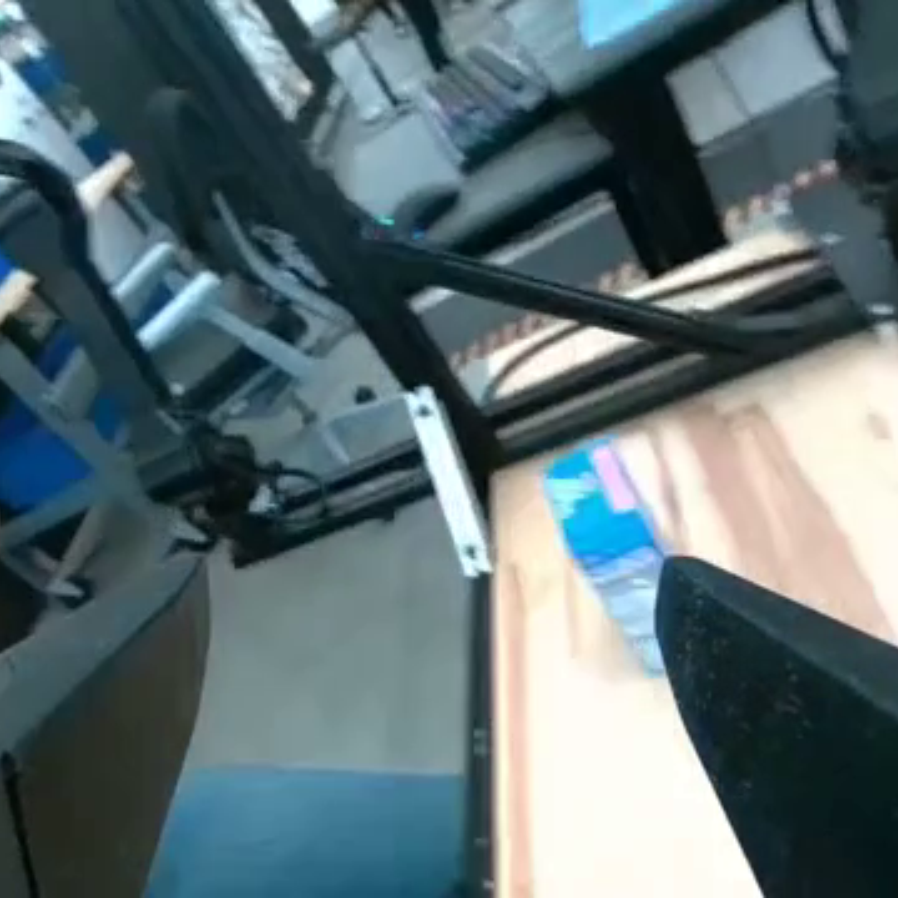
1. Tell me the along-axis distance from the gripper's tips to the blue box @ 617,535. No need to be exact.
28 centimetres
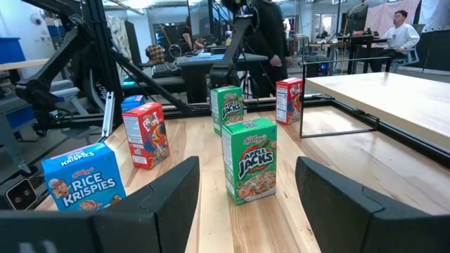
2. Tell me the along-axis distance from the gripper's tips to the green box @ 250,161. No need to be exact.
20 centimetres
